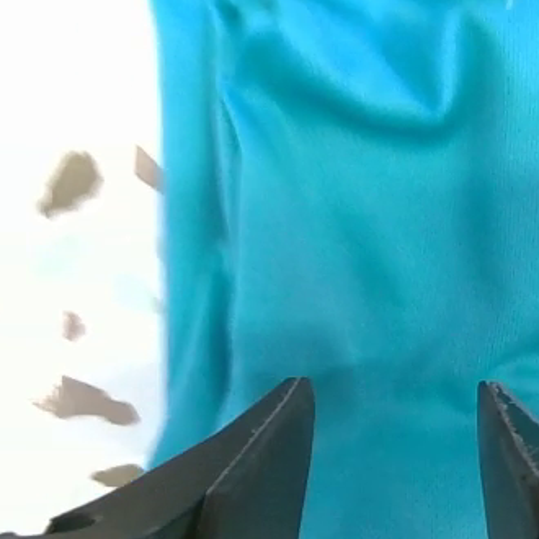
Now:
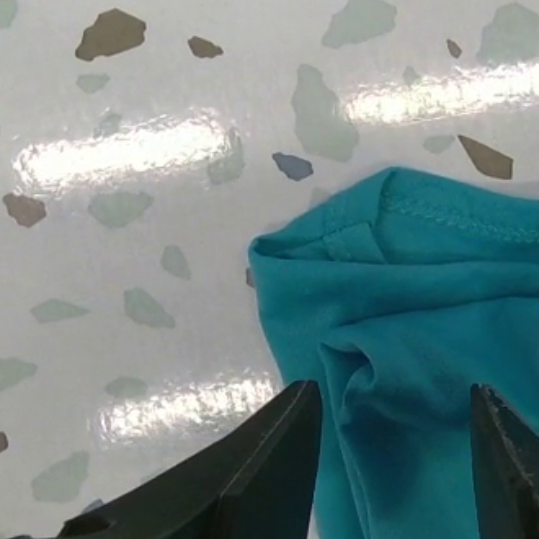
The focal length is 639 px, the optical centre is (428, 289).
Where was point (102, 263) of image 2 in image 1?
out of view
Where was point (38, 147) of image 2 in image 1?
out of view
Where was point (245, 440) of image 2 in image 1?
on the gripper
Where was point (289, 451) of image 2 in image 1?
on the gripper
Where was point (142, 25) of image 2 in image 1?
out of view
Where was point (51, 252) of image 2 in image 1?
out of view
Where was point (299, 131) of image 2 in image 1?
out of view
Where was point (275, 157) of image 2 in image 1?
out of view
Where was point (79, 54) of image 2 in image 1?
out of view
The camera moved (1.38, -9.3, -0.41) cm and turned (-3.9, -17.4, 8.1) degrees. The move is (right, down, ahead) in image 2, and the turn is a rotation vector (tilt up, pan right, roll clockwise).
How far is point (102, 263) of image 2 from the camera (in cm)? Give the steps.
Same point in image 1: out of view, so can't triangulate
Depth: about 17.5 cm
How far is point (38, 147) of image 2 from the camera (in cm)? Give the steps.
Same point in image 1: out of view, so can't triangulate
Depth: about 16.8 cm
